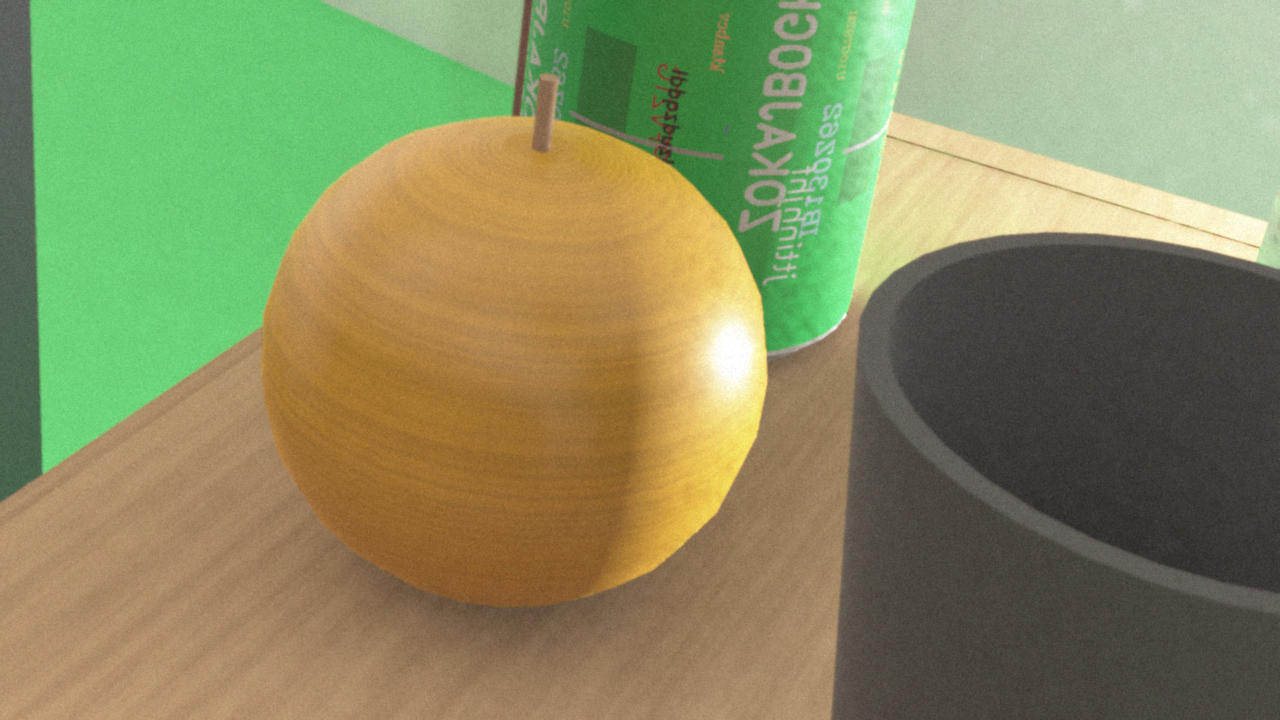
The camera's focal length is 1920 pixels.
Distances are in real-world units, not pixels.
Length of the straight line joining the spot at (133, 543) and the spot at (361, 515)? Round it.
5 centimetres
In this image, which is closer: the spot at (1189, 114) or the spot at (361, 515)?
The spot at (361, 515)
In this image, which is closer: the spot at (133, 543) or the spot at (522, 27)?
The spot at (133, 543)
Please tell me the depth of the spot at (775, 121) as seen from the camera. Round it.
32 centimetres
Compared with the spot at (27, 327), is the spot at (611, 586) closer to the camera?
Yep
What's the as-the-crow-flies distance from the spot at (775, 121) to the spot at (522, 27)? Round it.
247 centimetres
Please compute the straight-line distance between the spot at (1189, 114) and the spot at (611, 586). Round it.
281 centimetres
